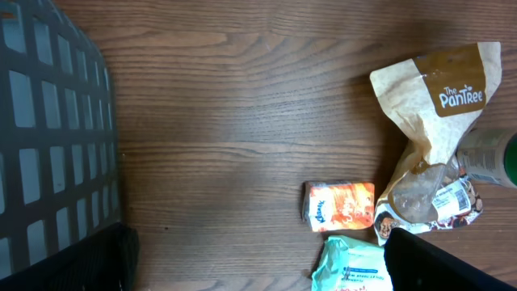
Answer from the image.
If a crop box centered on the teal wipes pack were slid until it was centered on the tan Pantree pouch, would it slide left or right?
right
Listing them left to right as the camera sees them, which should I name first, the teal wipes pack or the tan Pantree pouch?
the teal wipes pack
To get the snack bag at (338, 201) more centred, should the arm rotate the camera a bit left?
no
